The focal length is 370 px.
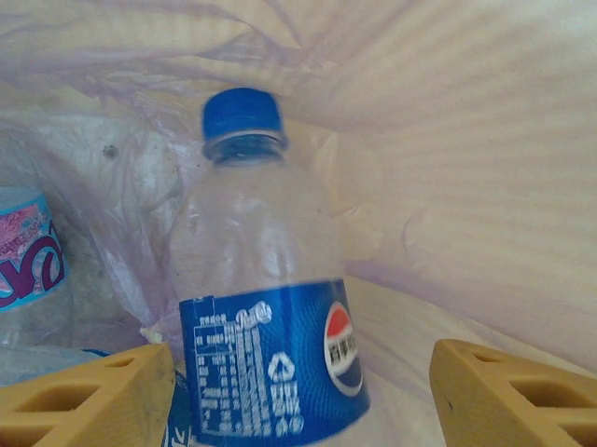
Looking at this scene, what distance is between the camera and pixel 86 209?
175 millimetres

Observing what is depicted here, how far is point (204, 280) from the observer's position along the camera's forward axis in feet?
0.357

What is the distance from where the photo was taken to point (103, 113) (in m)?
0.164

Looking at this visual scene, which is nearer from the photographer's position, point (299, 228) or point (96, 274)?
point (299, 228)

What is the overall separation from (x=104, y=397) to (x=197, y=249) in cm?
5.5

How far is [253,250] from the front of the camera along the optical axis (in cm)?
10.7

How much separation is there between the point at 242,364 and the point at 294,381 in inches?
0.55

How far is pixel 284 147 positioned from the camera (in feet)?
0.417

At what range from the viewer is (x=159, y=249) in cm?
16.9

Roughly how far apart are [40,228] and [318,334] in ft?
0.406

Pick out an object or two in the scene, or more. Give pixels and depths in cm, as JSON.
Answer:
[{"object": "bottle", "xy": [266, 279], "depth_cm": 10.1}]

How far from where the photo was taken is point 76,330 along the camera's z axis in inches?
7.17

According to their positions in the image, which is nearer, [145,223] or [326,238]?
[326,238]

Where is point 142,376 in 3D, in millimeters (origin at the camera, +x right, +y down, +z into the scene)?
(-32, 32, 77)

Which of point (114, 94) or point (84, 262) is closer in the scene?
point (114, 94)

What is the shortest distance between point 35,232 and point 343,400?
0.437 ft

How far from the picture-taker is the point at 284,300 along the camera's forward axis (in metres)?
0.098

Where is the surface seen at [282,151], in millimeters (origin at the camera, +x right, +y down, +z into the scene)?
(-4, -24, 124)
